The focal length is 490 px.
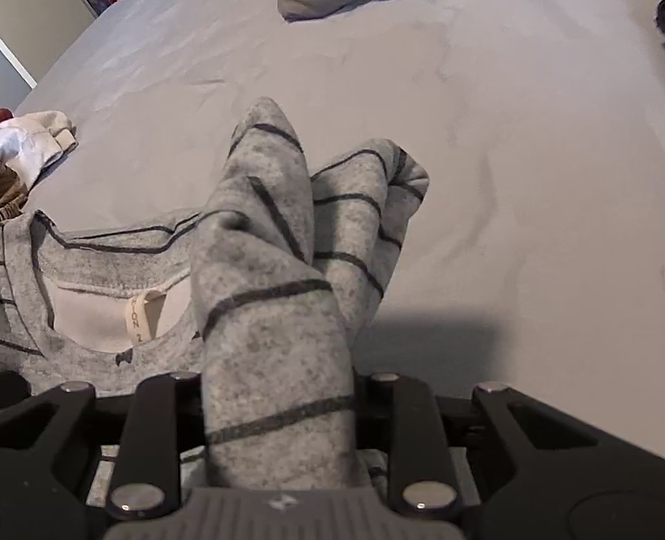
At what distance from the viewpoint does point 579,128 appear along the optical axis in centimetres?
33.8

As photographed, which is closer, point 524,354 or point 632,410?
point 632,410

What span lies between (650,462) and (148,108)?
730mm

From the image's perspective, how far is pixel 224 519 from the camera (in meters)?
0.056

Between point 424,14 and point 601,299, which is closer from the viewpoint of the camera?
point 601,299

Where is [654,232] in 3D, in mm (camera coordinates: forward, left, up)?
(266, -204, 19)

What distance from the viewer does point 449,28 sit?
1.608 feet

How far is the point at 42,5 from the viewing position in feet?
6.482

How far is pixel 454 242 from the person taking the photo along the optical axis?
0.326m

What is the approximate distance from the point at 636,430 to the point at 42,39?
267.3 cm

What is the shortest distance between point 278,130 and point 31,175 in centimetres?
70.4

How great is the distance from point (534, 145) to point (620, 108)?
85 millimetres

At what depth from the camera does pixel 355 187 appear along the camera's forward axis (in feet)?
0.500

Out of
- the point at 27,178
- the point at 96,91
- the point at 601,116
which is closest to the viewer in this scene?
the point at 601,116

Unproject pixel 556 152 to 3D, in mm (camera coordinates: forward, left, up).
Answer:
(335, -168, 84)

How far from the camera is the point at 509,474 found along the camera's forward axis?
67 mm

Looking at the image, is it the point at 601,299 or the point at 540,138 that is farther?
the point at 540,138

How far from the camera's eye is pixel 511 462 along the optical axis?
67 mm

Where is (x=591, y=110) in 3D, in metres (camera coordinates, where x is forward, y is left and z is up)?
(0.343, -0.209, 0.122)

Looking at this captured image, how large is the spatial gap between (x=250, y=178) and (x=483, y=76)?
370 millimetres

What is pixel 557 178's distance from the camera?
32.1 cm

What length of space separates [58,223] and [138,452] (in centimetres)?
59.4

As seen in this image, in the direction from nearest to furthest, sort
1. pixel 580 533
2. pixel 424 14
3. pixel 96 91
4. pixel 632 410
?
pixel 580 533 → pixel 632 410 → pixel 424 14 → pixel 96 91
